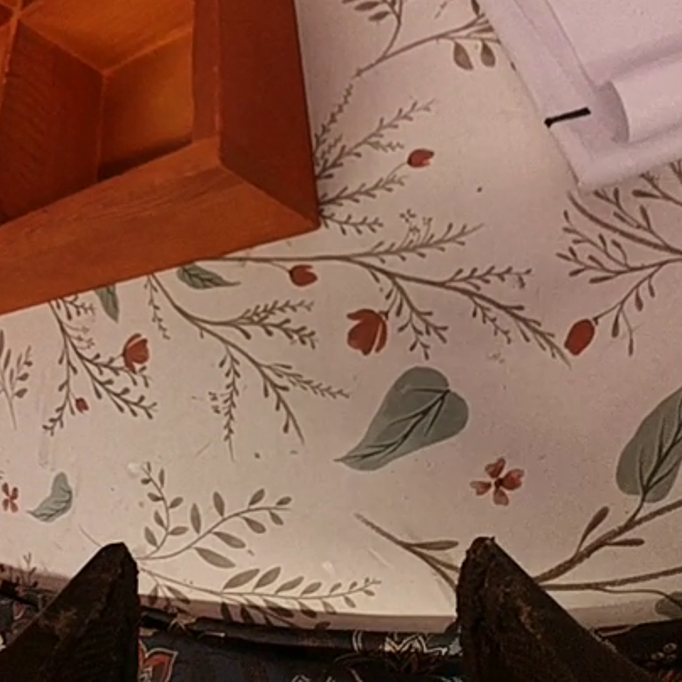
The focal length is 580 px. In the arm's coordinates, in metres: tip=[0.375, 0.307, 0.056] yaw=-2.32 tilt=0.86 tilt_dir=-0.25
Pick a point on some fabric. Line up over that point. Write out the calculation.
Fabric: at (655, 41)
Going straight down, the gripper lands at: (383, 529)
Gap right in the image: about 0.086 m
Gap up in the image: about 0.112 m
Image right, in the arm's axes = (cos(yaw), sin(yaw)) = (cos(-2.32), sin(-2.32)) = (-0.681, -0.732)
Image up, in the arm's axes = (-sin(yaw), cos(yaw)) = (0.732, -0.681)
Move = gap right * image right + gap up * image up = 0.086 * (-0.681, -0.732) + 0.112 * (0.732, -0.681) = (0.023, -0.139) m
Target = tip + move = (0.375, 0.307) + (0.023, -0.139) = (0.398, 0.168) m
Distance to move = sqrt(0.023^2 + (-0.139)^2) = 0.141 m
Lined up before moving (within 0.02 m)? 0.141 >= 0.02, so no
